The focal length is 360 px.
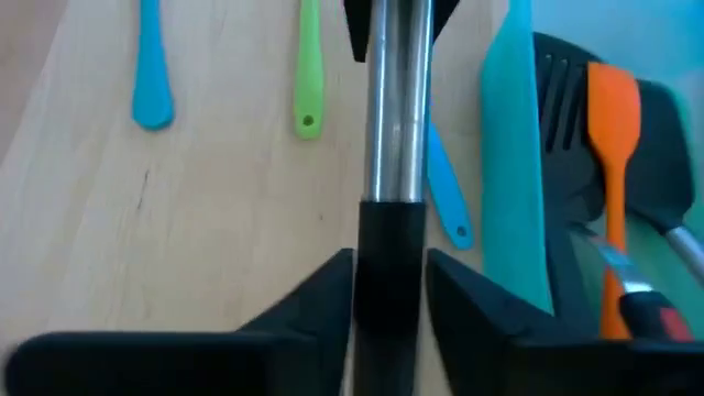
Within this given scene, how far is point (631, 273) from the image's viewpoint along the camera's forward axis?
0.178 meters

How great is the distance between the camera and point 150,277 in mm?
189

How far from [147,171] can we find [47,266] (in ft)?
0.226

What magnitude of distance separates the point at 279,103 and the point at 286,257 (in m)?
0.097

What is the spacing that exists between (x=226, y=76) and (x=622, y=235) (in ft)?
0.867

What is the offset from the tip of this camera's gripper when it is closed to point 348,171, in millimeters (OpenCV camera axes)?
(-14, -38, 111)

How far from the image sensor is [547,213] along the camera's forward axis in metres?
0.198

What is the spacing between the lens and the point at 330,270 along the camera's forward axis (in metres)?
0.087

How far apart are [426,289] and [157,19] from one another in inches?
9.45

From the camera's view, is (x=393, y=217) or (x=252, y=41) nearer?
(x=393, y=217)

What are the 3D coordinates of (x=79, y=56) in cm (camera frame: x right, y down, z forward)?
(-16.8, -8.8, 21.4)

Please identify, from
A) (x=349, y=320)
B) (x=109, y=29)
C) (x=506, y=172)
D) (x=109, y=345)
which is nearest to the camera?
(x=109, y=345)

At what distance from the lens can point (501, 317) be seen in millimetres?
64

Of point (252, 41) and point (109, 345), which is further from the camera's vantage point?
point (252, 41)

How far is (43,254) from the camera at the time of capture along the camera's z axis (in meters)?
0.185

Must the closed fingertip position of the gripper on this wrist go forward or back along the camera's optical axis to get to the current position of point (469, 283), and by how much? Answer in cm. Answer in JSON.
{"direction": "back", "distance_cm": 3.0}

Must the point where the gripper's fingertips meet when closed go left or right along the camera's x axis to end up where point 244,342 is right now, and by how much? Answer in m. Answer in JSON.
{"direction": "left", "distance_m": 0.021}

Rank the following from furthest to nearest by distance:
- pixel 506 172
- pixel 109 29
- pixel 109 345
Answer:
pixel 109 29 > pixel 506 172 > pixel 109 345

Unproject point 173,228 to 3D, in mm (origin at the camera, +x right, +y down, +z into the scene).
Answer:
(-101, 15, 197)

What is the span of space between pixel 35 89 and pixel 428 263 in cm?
24.7

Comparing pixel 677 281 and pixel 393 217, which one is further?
pixel 677 281

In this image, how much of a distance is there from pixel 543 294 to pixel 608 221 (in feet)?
0.338

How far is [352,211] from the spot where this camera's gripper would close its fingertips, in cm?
10.6

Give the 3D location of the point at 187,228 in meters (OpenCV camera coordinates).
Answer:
(-0.094, 0.015, 0.198)

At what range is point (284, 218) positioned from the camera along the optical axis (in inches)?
8.17

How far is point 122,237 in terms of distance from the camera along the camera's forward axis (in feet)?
0.631

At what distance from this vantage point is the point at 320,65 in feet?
0.762
